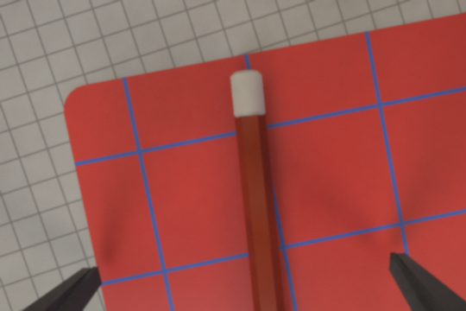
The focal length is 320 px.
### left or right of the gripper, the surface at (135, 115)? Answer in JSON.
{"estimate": "left"}

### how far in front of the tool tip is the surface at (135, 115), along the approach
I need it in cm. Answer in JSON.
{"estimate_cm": 1.9}

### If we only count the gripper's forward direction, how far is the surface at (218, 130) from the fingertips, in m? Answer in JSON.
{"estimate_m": 0.018}

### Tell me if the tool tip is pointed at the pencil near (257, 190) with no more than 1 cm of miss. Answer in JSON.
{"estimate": false}

